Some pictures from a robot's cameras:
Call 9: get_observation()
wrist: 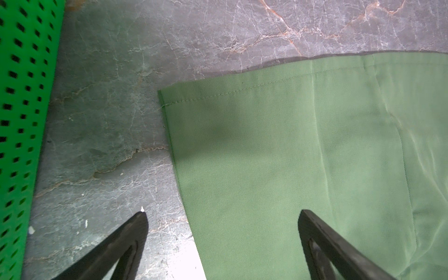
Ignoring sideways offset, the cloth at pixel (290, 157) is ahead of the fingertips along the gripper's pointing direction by 70 mm.
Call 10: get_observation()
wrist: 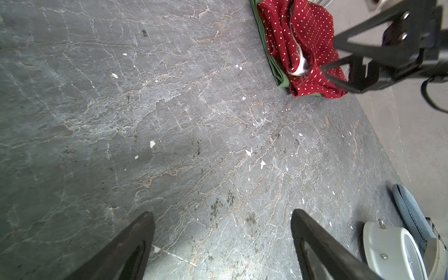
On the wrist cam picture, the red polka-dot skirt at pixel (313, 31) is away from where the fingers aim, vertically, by 118 mm up.
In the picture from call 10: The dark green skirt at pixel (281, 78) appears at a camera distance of 273 mm.
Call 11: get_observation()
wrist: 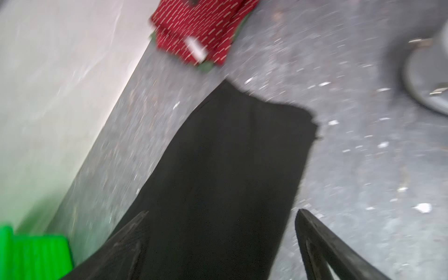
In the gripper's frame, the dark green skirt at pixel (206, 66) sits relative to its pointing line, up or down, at 60 mm up.
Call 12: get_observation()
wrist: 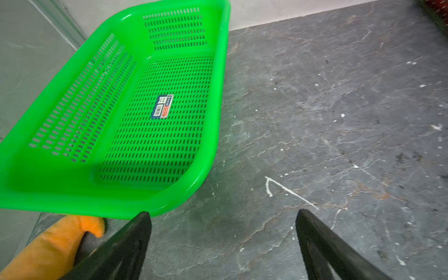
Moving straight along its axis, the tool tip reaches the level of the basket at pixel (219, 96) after 113 mm.
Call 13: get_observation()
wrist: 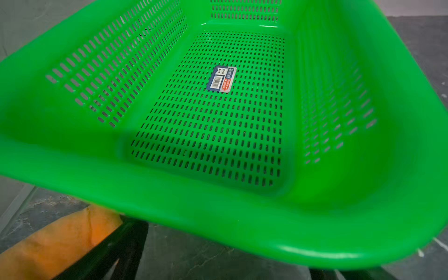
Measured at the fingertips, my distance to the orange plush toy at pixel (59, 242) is 109 mm.
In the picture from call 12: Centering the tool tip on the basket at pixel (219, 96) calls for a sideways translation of 4 mm to the left.
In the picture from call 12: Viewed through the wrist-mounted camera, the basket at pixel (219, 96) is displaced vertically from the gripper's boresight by 43 mm up.
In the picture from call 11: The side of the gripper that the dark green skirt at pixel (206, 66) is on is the left.
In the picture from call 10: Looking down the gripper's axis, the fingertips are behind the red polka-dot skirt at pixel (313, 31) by 298 mm.
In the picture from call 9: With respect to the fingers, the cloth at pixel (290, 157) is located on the right.
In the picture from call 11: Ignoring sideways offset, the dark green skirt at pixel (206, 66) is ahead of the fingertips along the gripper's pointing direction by 256 mm.
